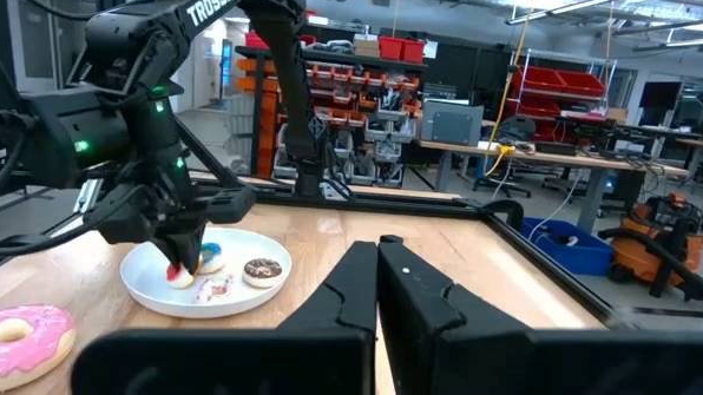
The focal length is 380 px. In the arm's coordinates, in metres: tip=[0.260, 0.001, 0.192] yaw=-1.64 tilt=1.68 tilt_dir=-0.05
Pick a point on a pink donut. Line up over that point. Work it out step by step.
Pink donut: at (18, 341)
Where the gripper would land: below the image
Offset right in the image ≈ -0.247 m
Offset up in the image ≈ 0.155 m
Image right, in the arm's axes = (cos(yaw), sin(yaw)) = (cos(-1.64), sin(-1.64)) = (-0.069, -0.998)
Image up, in the arm's axes = (-sin(yaw), cos(yaw)) = (0.998, -0.069)
Move = offset right × image right + offset up × image up = -0.247 × (-0.069, -0.998) + 0.155 × (0.998, -0.069) = (0.172, 0.236) m
Target = tip + move = (0.260, 0.001) + (0.172, 0.236) = (0.432, 0.237) m
Distance to move = √(0.172² + 0.236²) = 0.292 m
Lined up before moving (within 0.02 m)? 0.292 ≥ 0.02, so no
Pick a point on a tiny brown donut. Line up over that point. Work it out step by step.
Tiny brown donut: at (263, 271)
Where the gripper would land: below the image
Offset right in the image ≈ -0.084 m
Offset up in the image ≈ 0.317 m
Image right, in the arm's axes = (cos(yaw), sin(yaw)) = (cos(-1.64), sin(-1.64)) = (-0.069, -0.998)
Image up, in the arm's axes = (-sin(yaw), cos(yaw)) = (0.998, -0.069)
Move = offset right × image right + offset up × image up = -0.084 × (-0.069, -0.998) + 0.317 × (0.998, -0.069) = (0.322, 0.062) m
Target = tip + move = (0.260, 0.001) + (0.322, 0.062) = (0.582, 0.063) m
Distance to move = √(0.322² + 0.062²) = 0.328 m
Lined up before moving (within 0.02 m)? 0.328 ≥ 0.02, so no
